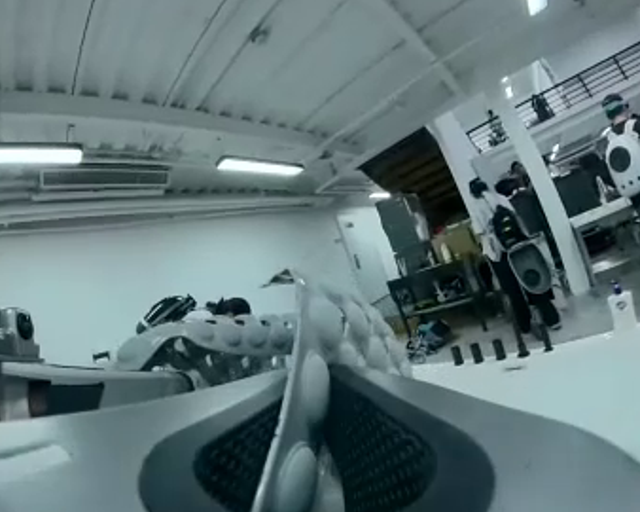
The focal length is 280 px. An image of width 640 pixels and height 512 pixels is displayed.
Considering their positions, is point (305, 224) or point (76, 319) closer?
point (76, 319)

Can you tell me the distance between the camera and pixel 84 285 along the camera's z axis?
2.47 meters

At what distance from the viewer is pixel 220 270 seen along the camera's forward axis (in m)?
3.66

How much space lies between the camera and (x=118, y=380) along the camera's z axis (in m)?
0.13

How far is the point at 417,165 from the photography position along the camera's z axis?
432.5 centimetres

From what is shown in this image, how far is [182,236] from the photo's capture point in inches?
133.51

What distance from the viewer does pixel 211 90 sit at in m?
2.02

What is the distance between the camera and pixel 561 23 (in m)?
1.94

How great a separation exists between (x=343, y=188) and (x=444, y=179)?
1717mm

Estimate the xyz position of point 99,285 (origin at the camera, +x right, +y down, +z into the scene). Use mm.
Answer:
(-2281, 346, 2581)

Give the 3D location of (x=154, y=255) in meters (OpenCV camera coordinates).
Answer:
(-1.915, 0.016, 3.078)

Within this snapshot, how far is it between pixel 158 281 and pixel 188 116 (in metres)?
1.87

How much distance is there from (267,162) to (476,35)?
2.52m

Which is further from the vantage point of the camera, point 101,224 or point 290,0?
point 101,224

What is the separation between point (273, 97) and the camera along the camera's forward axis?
238.2cm

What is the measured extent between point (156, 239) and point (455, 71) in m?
3.99

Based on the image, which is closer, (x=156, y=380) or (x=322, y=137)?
(x=156, y=380)
